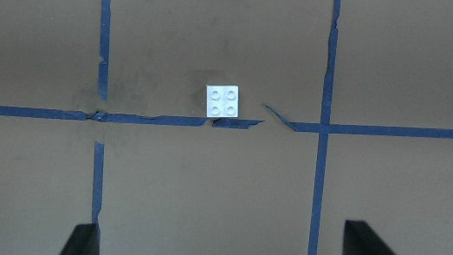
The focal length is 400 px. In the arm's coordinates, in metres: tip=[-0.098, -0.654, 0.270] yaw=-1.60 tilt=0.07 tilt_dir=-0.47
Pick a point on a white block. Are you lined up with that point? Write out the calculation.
White block: pixel (223, 97)
Where the gripper would land: (195, 131)
Error right in the picture ≈ 0.028 m
Error up in the picture ≈ 0.037 m
Picture right, in the arm's axes = (cos(yaw), sin(yaw)) = (cos(-1.60), sin(-1.60)) = (-0.029, -1.000)
Picture up, in the arm's axes = (-sin(yaw), cos(yaw)) = (1.000, -0.029)
Move = error right × picture right + error up × picture up = 0.028 × (-0.029, -1.000) + 0.037 × (1.000, -0.029) = (0.036, -0.029) m
Target = tip + move = (-0.098, -0.654) + (0.036, -0.029) = (-0.062, -0.683) m
Distance to move = √(0.036² + (-0.029)²) = 0.046 m
Lined up (within 0.02 m)? 0.046 ≥ 0.02, so no
